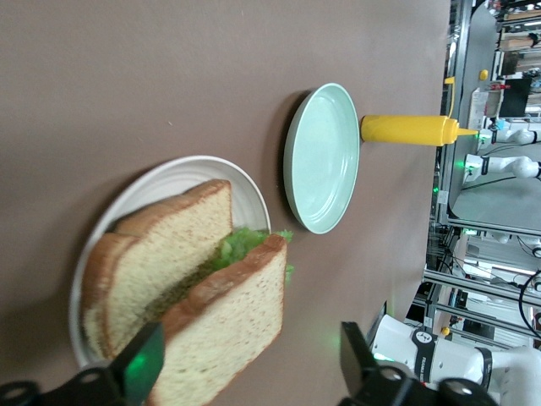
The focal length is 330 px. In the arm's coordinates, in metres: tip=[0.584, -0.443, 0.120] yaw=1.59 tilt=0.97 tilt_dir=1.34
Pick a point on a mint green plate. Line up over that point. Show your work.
Mint green plate: at (322, 151)
Spot straight below the gripper: (145, 280)
Error right in the image ≈ 0.313 m
Error up in the image ≈ 0.046 m
Image right, in the arm's axes = (cos(yaw), sin(yaw)) = (cos(1.59), sin(1.59)) = (-0.019, 1.000)
Image up, in the arm's axes = (-sin(yaw), cos(yaw)) = (-1.000, -0.019)
Move = error right × image right + error up × image up = 0.313 × (-0.019, 1.000) + 0.046 × (-1.000, -0.019) = (-0.052, 0.312) m
New position = tip + move = (0.584, -0.443) + (-0.052, 0.312) = (0.532, -0.131) m
Distance to move = √((-0.052)² + 0.312²) = 0.316 m
Lined up before the move (within 0.02 m)? 0.316 ≥ 0.02, so no
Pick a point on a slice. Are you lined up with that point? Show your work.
Slice: at (228, 320)
Spot straight below the gripper: (145, 280)
Error right in the image ≈ 0.034 m
Error up in the image ≈ -0.035 m
Image right, in the arm's axes = (cos(yaw), sin(yaw)) = (cos(1.59), sin(1.59)) = (-0.019, 1.000)
Image up, in the arm's axes = (-sin(yaw), cos(yaw)) = (-1.000, -0.019)
Move = error right × image right + error up × image up = 0.034 × (-0.019, 1.000) + (-0.035) × (-1.000, -0.019) = (0.034, 0.035) m
New position = tip + move = (0.584, -0.443) + (0.034, 0.035) = (0.618, -0.408) m
Distance to move = √(0.034² + 0.035²) = 0.049 m
Lined up (within 0.02 m)? 0.049 ≥ 0.02, so no
